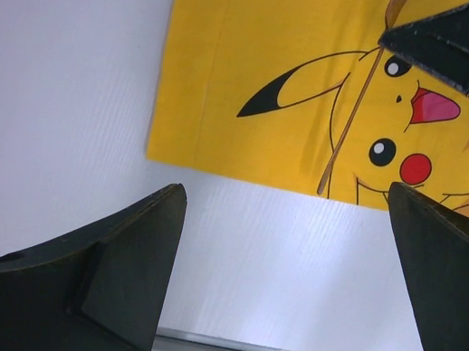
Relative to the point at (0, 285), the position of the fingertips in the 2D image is higher.
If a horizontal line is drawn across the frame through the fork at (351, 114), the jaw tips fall below it.
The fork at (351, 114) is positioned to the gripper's right.
